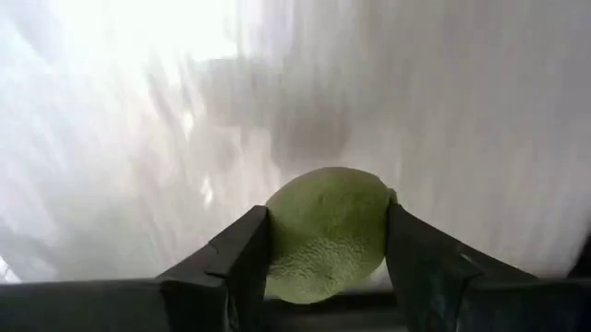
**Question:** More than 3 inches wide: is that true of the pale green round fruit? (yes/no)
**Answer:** no

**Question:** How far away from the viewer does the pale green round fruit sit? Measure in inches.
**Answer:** ~3.6 inches

